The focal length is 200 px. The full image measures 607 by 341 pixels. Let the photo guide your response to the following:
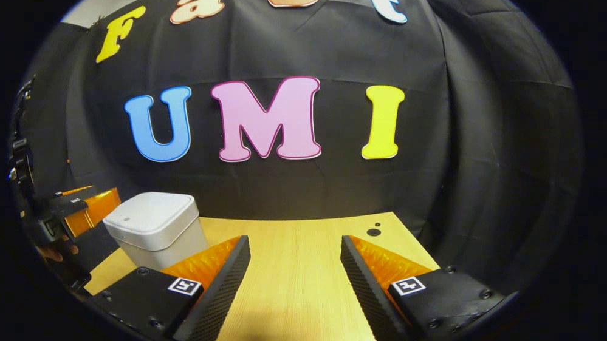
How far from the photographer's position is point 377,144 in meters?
0.69

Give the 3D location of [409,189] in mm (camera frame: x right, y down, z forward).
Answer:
(491, 104, 801)

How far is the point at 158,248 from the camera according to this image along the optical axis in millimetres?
268

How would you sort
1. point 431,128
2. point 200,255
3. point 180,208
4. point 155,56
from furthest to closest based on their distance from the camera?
1. point 431,128
2. point 155,56
3. point 180,208
4. point 200,255

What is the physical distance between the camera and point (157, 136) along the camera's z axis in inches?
22.15

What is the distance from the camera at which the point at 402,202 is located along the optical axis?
83.0cm

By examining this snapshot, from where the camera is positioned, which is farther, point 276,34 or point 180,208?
point 276,34

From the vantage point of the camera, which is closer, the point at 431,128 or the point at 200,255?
the point at 200,255

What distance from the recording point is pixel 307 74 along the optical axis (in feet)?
1.84

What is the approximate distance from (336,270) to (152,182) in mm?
821

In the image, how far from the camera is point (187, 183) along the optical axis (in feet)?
2.24

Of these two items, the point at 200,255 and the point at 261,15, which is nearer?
the point at 200,255

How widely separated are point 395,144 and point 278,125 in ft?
1.51

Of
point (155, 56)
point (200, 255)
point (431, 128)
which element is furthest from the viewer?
point (431, 128)

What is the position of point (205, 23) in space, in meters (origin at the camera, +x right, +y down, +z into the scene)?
(-0.341, -0.594, 0.430)

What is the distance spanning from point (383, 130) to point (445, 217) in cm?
61.7

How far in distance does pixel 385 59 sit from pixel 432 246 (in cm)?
104.1

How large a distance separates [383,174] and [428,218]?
479 mm

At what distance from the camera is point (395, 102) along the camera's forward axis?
0.64m

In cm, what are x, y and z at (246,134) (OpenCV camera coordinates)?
(-18.7, -13.6, 61.5)

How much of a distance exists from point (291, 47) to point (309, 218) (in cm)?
77.0

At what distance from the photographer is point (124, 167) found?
558 millimetres

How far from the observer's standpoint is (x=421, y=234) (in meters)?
0.92
